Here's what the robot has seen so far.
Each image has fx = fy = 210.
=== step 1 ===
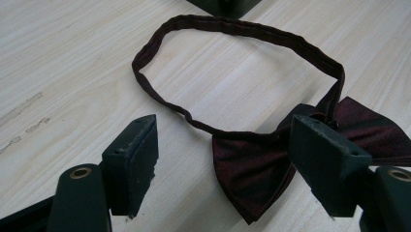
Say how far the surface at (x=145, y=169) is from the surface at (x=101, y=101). 10.6 cm
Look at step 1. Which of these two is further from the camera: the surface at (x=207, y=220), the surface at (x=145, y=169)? the surface at (x=207, y=220)
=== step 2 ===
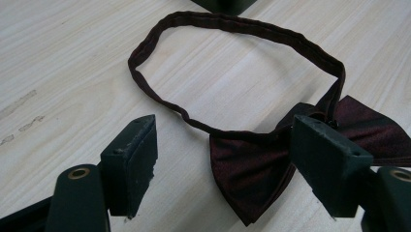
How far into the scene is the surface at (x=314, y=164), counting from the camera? 8.0 cm
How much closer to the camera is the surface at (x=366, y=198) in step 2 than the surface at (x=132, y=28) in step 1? 14.0 cm
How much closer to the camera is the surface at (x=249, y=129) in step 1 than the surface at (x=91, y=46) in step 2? 3.4 cm
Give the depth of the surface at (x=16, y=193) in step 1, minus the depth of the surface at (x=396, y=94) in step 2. -2.5 cm
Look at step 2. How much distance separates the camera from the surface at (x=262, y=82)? 16.9 cm
